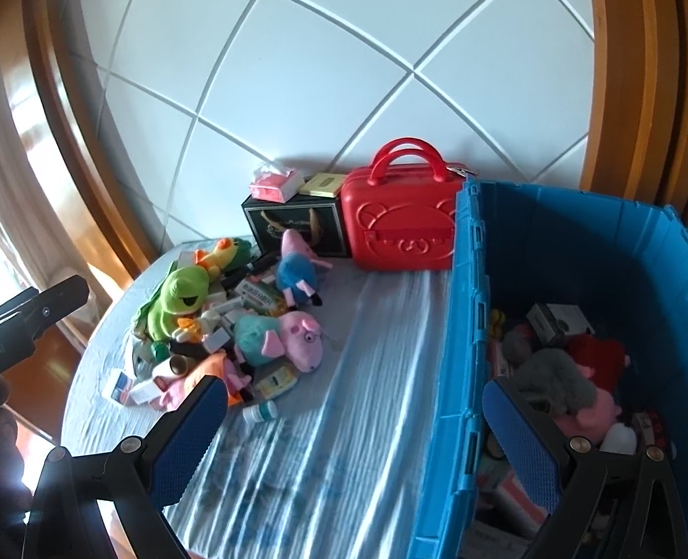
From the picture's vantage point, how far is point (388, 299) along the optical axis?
0.686m

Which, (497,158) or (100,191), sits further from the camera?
(100,191)

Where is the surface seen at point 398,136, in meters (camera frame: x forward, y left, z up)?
(0.703, -0.133, 0.355)

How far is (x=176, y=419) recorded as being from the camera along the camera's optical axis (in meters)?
0.078

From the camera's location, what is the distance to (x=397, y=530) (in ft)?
1.125

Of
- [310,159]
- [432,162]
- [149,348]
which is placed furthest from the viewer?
[310,159]

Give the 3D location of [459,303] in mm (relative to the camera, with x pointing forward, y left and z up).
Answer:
(281, -110, -23)

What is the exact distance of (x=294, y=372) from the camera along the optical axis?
0.583 m

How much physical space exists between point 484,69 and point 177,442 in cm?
78.8

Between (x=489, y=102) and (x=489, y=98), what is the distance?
0.034 ft

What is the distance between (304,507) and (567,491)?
1.586 feet

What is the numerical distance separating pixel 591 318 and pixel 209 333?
810 millimetres

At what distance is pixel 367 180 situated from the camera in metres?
0.613

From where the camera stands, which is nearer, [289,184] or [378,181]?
[378,181]

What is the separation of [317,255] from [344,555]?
689mm

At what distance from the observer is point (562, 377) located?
1.079 feet

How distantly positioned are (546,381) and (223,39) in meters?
0.972

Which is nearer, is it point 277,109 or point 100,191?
point 277,109

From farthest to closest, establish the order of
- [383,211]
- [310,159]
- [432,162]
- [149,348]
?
[310,159] → [149,348] → [383,211] → [432,162]

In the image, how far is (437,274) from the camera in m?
0.705

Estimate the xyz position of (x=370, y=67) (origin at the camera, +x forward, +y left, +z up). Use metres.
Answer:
(0.590, -0.055, 0.490)

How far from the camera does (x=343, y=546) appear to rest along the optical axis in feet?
1.108

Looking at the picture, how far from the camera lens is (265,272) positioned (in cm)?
73.9
